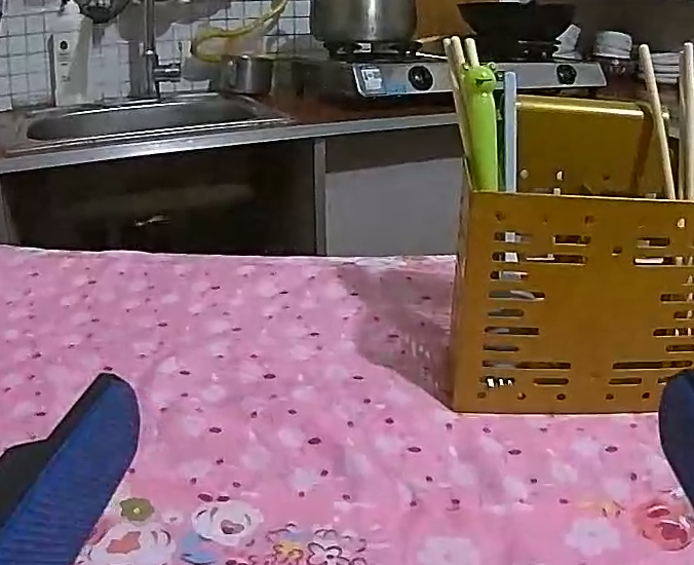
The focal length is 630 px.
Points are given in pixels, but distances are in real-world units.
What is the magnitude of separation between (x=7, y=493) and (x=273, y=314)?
14.53 inches

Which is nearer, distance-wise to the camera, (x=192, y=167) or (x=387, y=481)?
(x=387, y=481)

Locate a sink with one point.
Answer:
[140,123]

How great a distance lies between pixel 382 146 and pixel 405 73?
15.4cm

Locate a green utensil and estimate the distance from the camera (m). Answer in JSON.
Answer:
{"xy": [484, 123], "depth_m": 0.340}

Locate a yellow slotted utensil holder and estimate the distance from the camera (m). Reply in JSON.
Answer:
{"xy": [591, 298], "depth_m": 0.311}

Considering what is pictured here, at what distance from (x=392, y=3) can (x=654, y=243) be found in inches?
44.75

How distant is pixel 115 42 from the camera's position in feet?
4.536

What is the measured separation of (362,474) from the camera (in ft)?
0.983

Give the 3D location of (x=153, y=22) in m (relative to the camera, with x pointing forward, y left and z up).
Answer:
(1.362, 0.468, 0.600)

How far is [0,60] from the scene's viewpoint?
1.283 metres

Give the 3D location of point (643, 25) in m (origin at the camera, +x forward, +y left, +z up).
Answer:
(1.909, -1.033, 0.881)

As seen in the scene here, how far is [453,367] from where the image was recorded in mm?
348

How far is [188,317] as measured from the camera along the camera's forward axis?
43.7 centimetres

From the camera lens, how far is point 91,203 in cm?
104.4

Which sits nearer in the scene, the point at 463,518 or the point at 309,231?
the point at 463,518

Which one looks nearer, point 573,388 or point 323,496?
point 323,496

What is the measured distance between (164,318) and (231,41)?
119.6 centimetres

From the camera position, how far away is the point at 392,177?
1.256 metres

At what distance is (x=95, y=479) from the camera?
0.097 metres

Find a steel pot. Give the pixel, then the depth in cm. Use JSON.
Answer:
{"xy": [360, 10], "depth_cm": 126.4}

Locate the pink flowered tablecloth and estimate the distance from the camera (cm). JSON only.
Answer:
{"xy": [294, 370], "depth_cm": 37.8}
